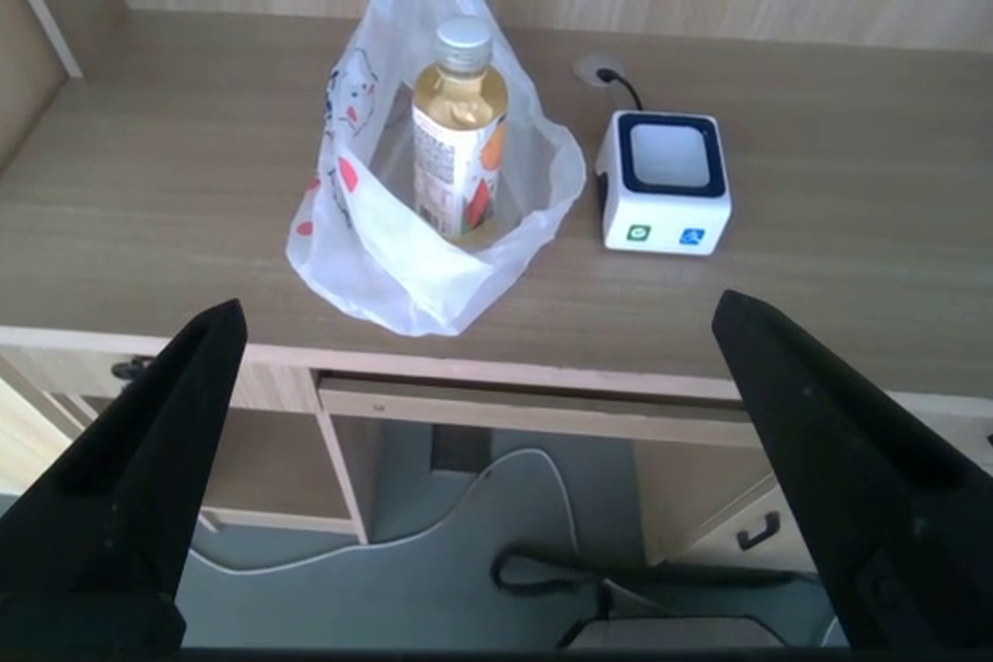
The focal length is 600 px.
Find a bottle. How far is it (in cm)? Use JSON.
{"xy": [460, 91], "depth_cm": 41.2}
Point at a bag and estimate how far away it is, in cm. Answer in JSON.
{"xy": [370, 256], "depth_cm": 46.8}
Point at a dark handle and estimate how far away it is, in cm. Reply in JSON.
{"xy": [749, 541], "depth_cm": 79.2}
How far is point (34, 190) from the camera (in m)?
0.56
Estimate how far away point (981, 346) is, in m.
0.48
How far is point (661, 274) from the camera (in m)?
0.51
